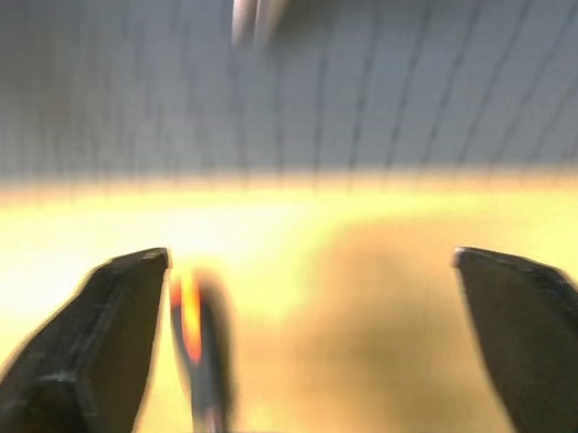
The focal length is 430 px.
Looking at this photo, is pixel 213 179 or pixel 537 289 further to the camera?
pixel 213 179

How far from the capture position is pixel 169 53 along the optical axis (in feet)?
0.689

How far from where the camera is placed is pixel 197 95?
230 mm

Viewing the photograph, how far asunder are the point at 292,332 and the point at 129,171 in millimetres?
143

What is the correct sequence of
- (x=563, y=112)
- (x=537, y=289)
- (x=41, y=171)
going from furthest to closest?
(x=41, y=171), (x=563, y=112), (x=537, y=289)

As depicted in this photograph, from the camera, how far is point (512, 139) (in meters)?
0.258

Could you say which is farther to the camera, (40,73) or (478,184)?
(478,184)

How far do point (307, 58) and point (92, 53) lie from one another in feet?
0.343

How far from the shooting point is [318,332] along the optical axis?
0.792 feet

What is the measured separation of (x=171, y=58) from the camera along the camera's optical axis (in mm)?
212

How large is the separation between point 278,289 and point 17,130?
0.585 ft

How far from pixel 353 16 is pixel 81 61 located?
0.437ft

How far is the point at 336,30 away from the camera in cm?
20.2

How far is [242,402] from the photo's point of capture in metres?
0.221

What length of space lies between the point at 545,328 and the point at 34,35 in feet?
0.763

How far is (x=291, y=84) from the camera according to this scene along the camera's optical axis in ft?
0.738

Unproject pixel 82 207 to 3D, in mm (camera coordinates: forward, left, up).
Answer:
(300, 145, 6)

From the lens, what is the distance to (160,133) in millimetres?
249

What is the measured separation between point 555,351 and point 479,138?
0.679ft

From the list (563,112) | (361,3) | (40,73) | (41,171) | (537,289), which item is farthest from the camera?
(41,171)

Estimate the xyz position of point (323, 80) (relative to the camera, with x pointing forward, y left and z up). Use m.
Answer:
(0.224, -0.017, 0.069)

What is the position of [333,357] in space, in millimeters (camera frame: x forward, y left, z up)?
(232, -24, -76)

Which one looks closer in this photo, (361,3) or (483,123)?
(361,3)
